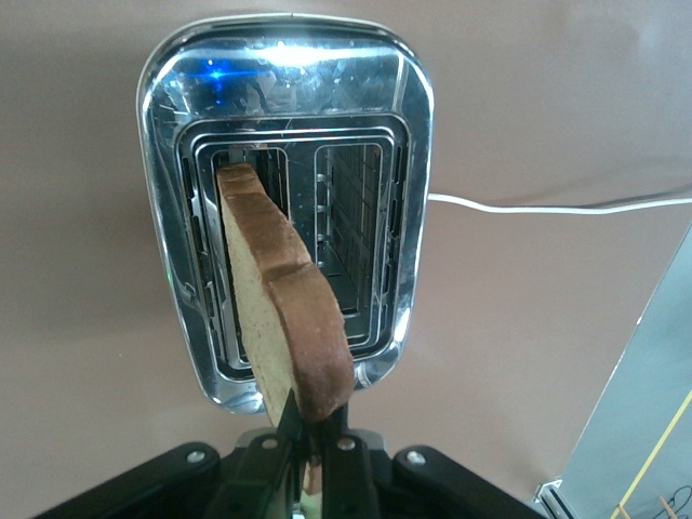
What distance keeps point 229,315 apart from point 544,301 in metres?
0.495

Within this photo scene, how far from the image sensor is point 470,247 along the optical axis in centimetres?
51.4

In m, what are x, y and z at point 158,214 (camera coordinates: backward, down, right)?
(-0.214, -0.024, -0.098)

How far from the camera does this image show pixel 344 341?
0.136m

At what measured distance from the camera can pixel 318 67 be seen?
0.646ft

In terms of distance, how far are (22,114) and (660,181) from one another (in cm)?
70.4

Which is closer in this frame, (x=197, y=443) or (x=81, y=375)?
(x=197, y=443)

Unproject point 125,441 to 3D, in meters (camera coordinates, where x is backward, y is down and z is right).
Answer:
(-0.509, 0.222, -0.274)

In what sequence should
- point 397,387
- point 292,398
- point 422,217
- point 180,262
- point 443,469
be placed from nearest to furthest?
point 443,469, point 292,398, point 180,262, point 422,217, point 397,387

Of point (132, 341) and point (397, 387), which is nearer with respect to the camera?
point (132, 341)

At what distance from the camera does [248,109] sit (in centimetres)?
19.6

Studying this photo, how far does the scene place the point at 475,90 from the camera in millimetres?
418

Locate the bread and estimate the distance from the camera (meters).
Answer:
[283,315], 0.132 meters

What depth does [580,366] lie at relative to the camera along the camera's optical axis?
27.73 inches

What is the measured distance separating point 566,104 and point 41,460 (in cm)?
72.3

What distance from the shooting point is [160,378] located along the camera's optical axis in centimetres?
48.0

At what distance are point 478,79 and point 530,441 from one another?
670mm

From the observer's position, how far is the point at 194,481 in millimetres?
103
